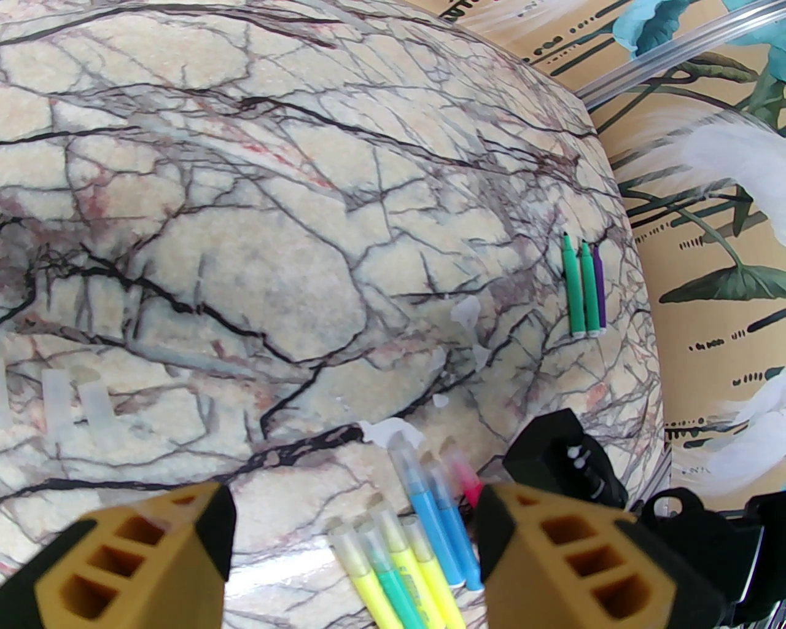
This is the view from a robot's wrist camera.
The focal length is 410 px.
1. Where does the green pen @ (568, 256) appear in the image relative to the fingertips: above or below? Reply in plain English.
The green pen @ (568, 256) appears above the fingertips in the image.
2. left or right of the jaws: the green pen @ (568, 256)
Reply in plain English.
The green pen @ (568, 256) lies to the gripper's right.
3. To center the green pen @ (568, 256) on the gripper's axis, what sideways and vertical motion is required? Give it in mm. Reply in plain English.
To center the green pen @ (568, 256) on the tool axis, the gripper moves 255 millimetres right and 59 millimetres down.
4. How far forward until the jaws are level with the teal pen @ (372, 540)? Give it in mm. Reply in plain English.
To be level with the teal pen @ (372, 540), the gripper must still advance 67 millimetres.
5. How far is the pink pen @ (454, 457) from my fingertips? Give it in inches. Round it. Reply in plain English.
Straight-line range from the fingertips to the pink pen @ (454, 457): 8 inches.
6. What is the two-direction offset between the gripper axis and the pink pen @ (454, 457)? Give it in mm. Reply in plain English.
Aligning the claw with the pink pen @ (454, 457) in the end effector's frame takes 82 millimetres right and 145 millimetres down.
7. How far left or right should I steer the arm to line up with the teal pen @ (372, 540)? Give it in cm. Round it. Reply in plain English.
To line the gripper up with the teal pen @ (372, 540), it needs to move 2 centimetres right.
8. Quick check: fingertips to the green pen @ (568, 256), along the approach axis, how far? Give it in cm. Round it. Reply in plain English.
Depth-wise, along the approach, the green pen @ (568, 256) lies in front of the fingers by 32 centimetres.
